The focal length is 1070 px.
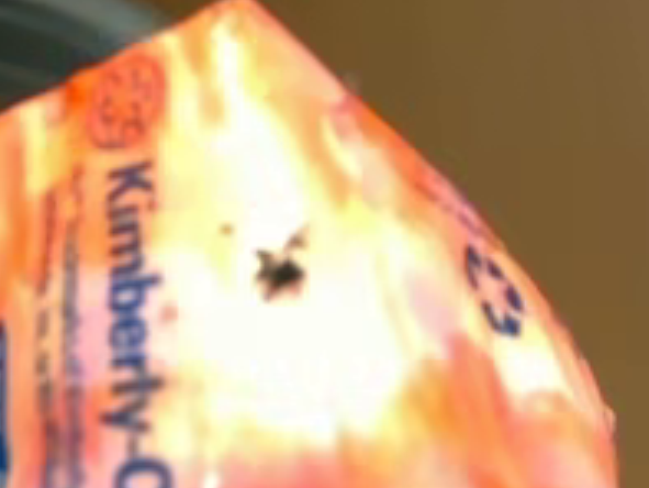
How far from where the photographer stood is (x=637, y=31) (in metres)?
0.44

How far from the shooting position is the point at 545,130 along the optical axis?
0.48 metres

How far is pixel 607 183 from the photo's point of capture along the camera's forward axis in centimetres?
47.6

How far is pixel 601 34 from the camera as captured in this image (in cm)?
45.0

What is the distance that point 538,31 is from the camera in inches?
18.28

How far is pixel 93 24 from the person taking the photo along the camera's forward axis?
34.9cm

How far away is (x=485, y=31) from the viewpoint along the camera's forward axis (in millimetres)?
478
